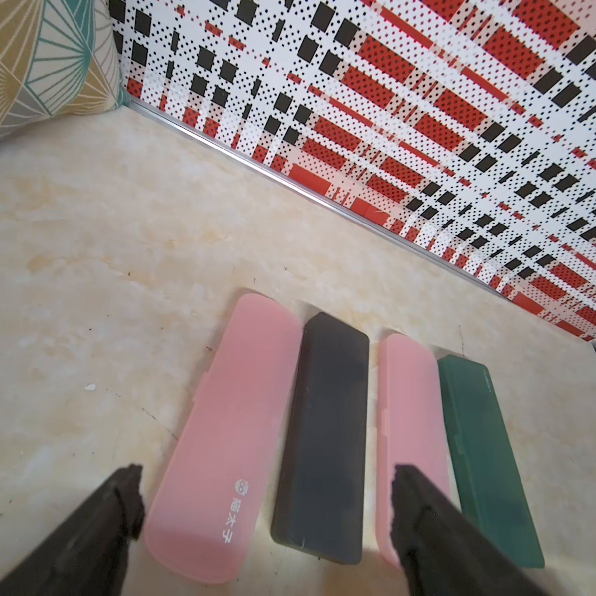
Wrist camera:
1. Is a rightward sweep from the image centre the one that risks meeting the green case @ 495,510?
Yes
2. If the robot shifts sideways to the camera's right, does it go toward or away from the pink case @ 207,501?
Away from
